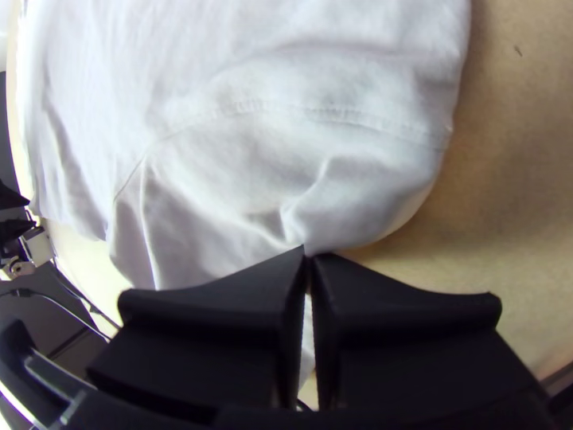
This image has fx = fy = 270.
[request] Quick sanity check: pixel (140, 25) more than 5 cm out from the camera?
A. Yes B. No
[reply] A
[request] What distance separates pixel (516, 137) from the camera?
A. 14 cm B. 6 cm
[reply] B
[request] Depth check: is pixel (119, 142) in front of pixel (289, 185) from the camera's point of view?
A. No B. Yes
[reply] A
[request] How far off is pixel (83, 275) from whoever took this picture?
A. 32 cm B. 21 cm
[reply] A
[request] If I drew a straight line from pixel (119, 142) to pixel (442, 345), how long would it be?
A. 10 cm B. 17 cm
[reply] B
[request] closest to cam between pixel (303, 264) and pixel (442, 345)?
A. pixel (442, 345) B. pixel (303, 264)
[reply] A
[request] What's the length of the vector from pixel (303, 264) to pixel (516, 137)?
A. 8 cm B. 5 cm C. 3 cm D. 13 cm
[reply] A
